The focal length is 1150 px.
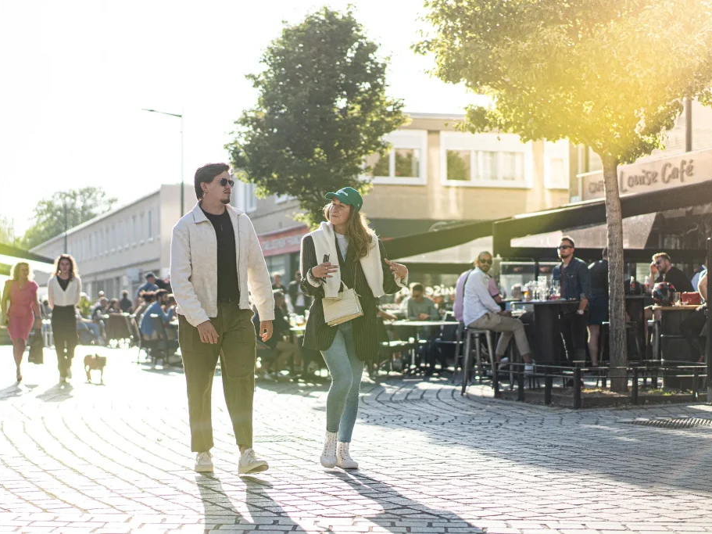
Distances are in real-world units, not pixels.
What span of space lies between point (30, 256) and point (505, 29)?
17453 millimetres

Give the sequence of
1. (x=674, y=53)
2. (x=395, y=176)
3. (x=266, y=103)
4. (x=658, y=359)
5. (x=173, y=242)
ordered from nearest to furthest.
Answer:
(x=173, y=242) < (x=674, y=53) < (x=658, y=359) < (x=266, y=103) < (x=395, y=176)

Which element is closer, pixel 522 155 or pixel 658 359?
pixel 658 359

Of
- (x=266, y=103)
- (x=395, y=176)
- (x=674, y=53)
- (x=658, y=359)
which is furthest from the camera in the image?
(x=395, y=176)

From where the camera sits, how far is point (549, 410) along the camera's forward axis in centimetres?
1149

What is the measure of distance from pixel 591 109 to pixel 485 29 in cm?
152

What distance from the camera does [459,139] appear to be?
43498mm

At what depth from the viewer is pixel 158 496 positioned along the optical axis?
6.24 meters

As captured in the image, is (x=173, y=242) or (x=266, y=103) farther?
(x=266, y=103)

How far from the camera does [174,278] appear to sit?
6832 mm

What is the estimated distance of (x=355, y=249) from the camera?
7274 mm

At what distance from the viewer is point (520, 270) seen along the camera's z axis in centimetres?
3316

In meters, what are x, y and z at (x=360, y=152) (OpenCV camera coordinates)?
(0.13, -3.25, 32.53)

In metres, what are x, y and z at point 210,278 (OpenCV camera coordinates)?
(-0.88, 0.07, 6.92)

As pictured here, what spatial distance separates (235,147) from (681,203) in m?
18.8

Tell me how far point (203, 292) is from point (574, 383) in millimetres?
5696

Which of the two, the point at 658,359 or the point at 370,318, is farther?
the point at 658,359

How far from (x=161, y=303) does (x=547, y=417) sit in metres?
15.4

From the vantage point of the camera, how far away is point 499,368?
13.7m

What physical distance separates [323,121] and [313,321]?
83.3 feet

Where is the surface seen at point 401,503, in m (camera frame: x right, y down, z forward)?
(0.24, 1.23, 5.97)

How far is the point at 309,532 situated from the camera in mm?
5182

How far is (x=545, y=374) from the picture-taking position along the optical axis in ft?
39.2
